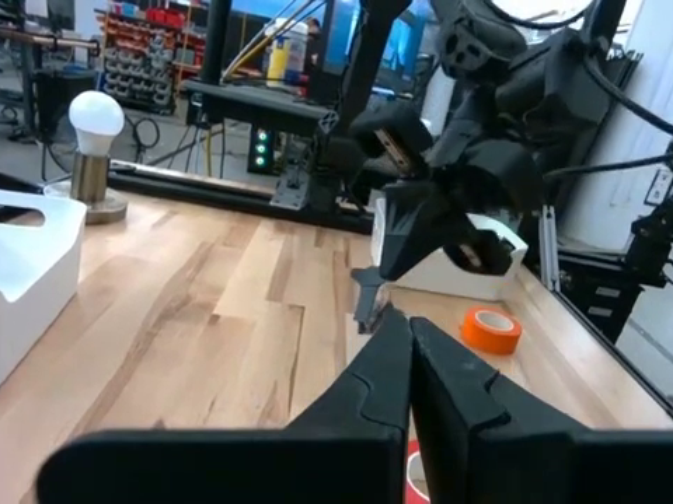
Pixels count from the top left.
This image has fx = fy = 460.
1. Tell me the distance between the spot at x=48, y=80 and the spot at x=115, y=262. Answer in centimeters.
336.8cm.
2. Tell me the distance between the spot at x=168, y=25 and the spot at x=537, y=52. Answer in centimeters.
437.5cm.
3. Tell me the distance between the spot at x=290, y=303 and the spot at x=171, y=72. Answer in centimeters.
421.6cm.
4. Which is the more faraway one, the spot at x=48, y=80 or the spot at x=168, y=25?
The spot at x=168, y=25.
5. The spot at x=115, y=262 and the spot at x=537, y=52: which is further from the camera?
The spot at x=115, y=262.
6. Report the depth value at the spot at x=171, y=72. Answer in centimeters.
412.0cm.
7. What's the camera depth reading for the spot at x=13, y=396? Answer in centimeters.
31.6cm.
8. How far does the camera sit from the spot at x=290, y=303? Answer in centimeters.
50.3cm.
